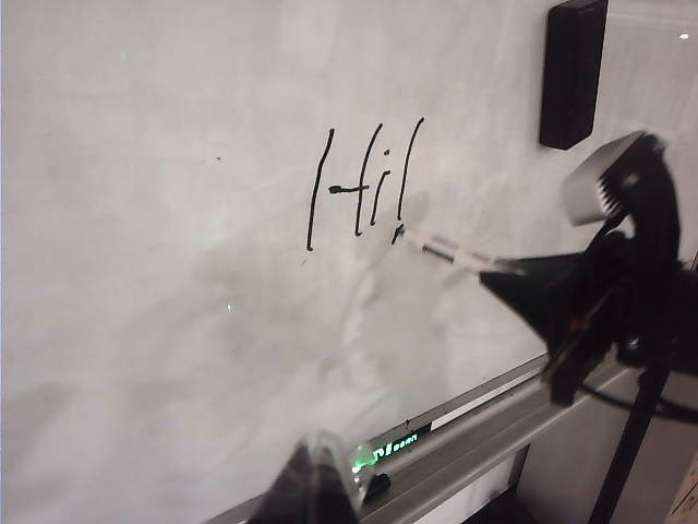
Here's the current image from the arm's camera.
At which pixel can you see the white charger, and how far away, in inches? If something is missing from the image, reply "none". none
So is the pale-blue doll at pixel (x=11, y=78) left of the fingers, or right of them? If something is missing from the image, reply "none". none
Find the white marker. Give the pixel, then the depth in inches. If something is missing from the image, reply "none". (x=453, y=254), 14.6in
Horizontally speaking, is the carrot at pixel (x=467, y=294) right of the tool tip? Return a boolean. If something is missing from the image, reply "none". none
